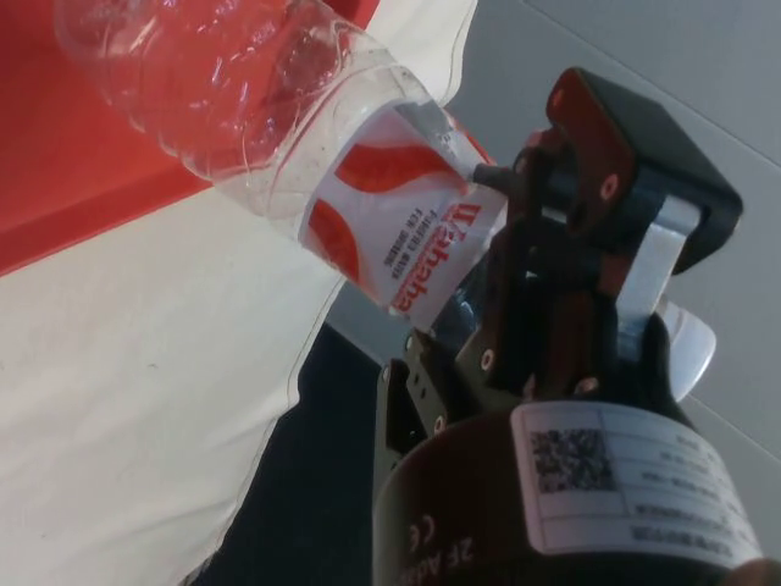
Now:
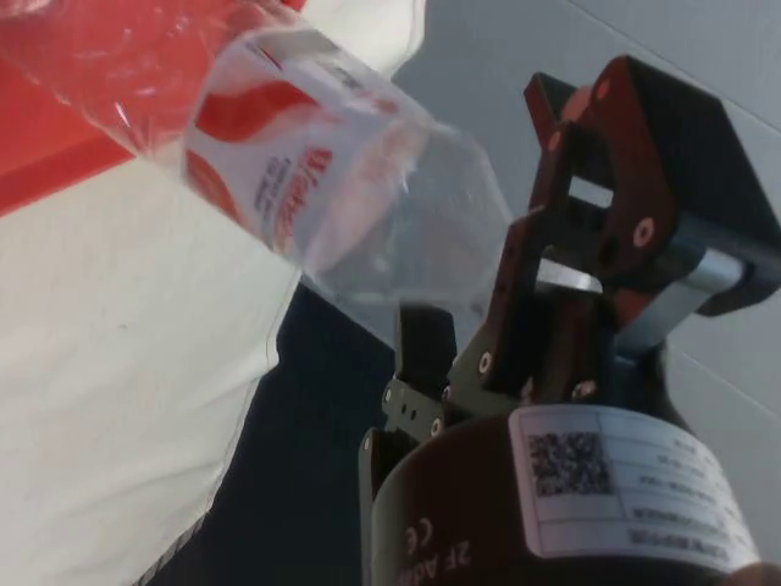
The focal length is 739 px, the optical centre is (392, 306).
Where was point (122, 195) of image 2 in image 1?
[162, 236]
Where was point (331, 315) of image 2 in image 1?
[348, 353]
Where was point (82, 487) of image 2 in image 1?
[97, 526]
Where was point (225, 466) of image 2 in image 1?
[237, 505]
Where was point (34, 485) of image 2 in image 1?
[51, 524]
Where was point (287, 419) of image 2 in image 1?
[300, 458]
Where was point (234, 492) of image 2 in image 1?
[244, 531]
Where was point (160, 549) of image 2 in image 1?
out of view
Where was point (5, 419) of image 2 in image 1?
[29, 457]
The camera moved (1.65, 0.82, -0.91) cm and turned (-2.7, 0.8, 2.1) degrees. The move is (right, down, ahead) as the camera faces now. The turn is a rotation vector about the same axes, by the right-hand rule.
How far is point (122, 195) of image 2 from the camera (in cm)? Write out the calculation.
Same point in image 1: (162, 236)
Lens distortion: small
Corrected for the turn = (162, 236) rotated by (2.7, -0.8, -2.1) degrees = (146, 209)
Parallax in x = 146 - 122 = 24 px
Pixels from centre = 146 - 392 = -246 px
Depth = (focal length × move right - pixels from centre × move ahead) / parallax = (739 × 1.65 - (-246) × (-0.91)) / 24 = (1219.35 - 223.86) / 24 = 995.49 / 24 = 41.5 cm
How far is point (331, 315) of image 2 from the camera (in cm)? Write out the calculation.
Same point in image 1: (348, 353)
Lens distortion: small
Corrected for the turn = (348, 353) rotated by (2.7, -0.8, -2.1) degrees = (339, 320)
Parallax in x = 339 - 331 = 8 px, too small to triangulate
Depth ≈ 137.8 cm
